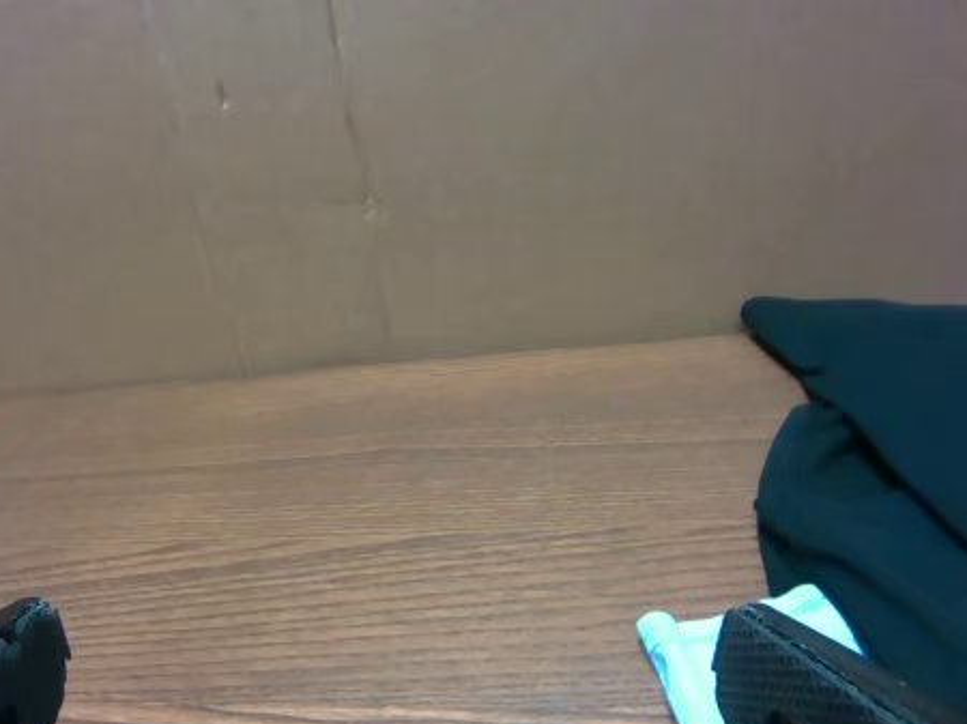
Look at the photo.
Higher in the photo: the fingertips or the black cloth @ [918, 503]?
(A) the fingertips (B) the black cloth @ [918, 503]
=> B
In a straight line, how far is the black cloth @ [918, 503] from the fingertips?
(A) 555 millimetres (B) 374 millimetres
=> B
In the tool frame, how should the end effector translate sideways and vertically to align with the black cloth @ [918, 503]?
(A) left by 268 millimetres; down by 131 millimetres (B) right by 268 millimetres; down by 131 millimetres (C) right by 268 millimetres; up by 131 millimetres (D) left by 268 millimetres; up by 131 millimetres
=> B
